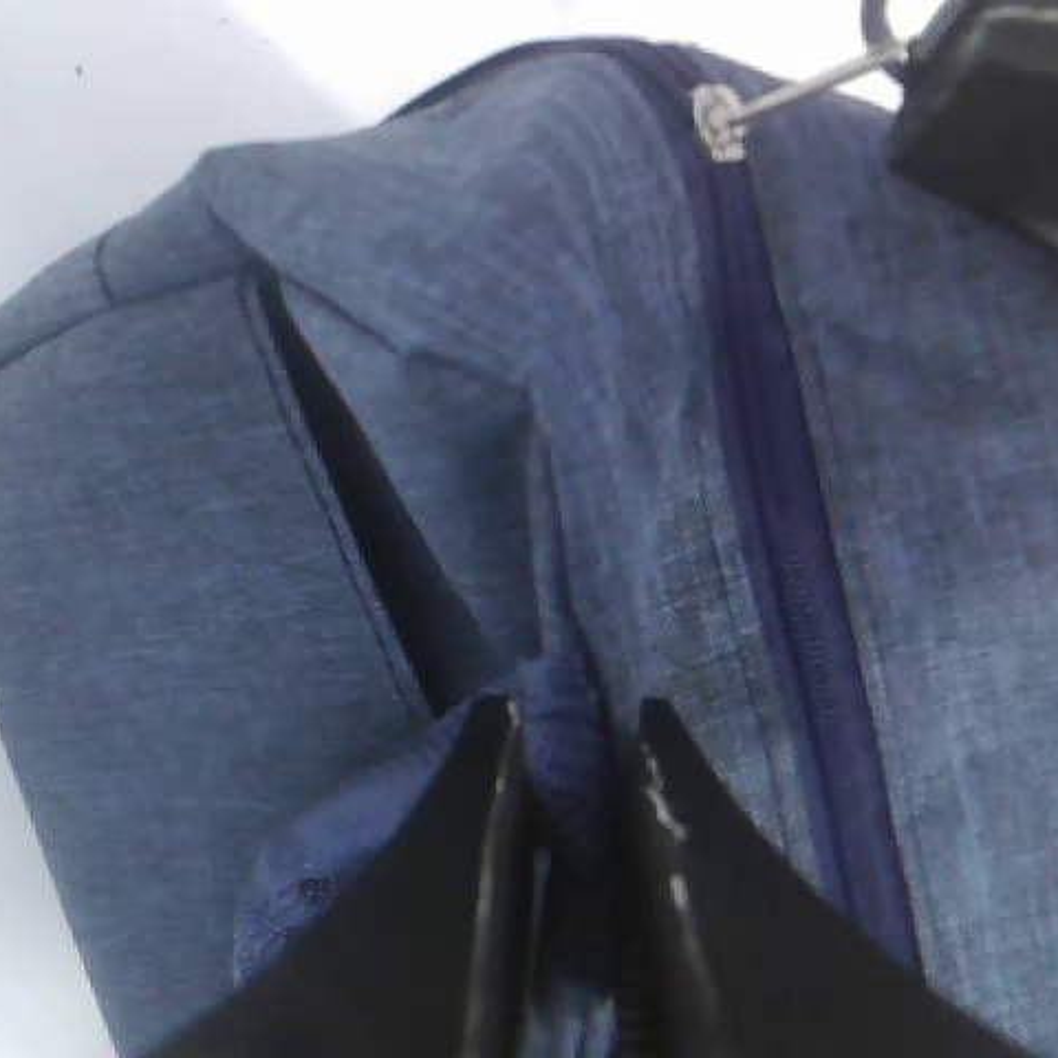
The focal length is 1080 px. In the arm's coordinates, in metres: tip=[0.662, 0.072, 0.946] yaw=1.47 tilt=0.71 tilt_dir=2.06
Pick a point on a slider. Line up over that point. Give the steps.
Slider: at (721, 117)
Spot straight below the gripper: (139, 638)
Offset right in the image ≈ 0.022 m
Offset up in the image ≈ 0.082 m
Image right, in the arm's axes = (cos(yaw), sin(yaw)) = (cos(1.47), sin(1.47)) = (0.101, 0.995)
Image up, in the arm's axes = (-sin(yaw), cos(yaw)) = (-0.995, 0.101)
Move = offset right · image right + offset up · image up = 0.022 · (0.101, 0.995) + 0.082 · (-0.995, 0.101) = (-0.079, 0.030) m
Goal = tip + move = (0.662, 0.072) + (-0.079, 0.030) = (0.583, 0.102) m
Length of the move = √((-0.079)² + 0.030²) = 0.085 m
Lined up to begin with (within 0.02 m)? 0.085 ≥ 0.02, so no
